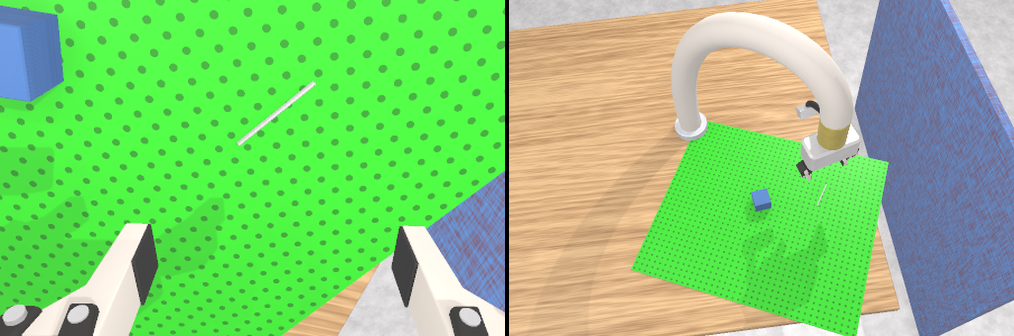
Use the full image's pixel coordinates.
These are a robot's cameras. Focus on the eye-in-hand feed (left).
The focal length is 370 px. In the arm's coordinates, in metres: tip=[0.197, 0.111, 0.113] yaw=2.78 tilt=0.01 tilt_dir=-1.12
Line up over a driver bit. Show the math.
Driver bit: pixel (276, 112)
Spot straight below the gripper: (278, 105)
Offset right in the picture: about -0.001 m
Offset up in the picture: about -0.004 m
Picture right, in the arm's axes = (cos(yaw), sin(yaw)) = (cos(2.78), sin(2.78)) = (-0.935, 0.354)
Picture up, in the arm's axes = (-sin(yaw), cos(yaw)) = (-0.354, -0.935)
Move = offset right * picture right + offset up * picture up = -0.001 * (-0.935, 0.354) + (-0.004) * (-0.354, -0.935) = (0.002, 0.003) m
New position = tip + move = (0.197, 0.111) + (0.002, 0.003) = (0.199, 0.114) m
Distance to move = sqrt(0.002^2 + 0.003^2) = 0.004 m
Lined up before the move (within 0.02 m)? 0.004 < 0.02, so yes
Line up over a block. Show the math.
Block: pixel (23, 53)
Spot straight below the gripper: (278, 105)
Offset right in the picture: about -0.128 m
Offset up in the picture: about 0.041 m
Picture right, in the arm's axes = (cos(yaw), sin(yaw)) = (cos(2.78), sin(2.78)) = (-0.935, 0.354)
Picture up, in the arm's axes = (-sin(yaw), cos(yaw)) = (-0.354, -0.935)
Move = offset right * picture right + offset up * picture up = -0.128 * (-0.935, 0.354) + 0.041 * (-0.354, -0.935) = (0.105, -0.084) m
New position = tip + move = (0.197, 0.111) + (0.105, -0.084) = (0.302, 0.027) m
Distance to move = sqrt(0.105^2 + (-0.084)^2) = 0.134 m
Lined up before the move (within 0.02 m)? 0.134 >= 0.02, so no
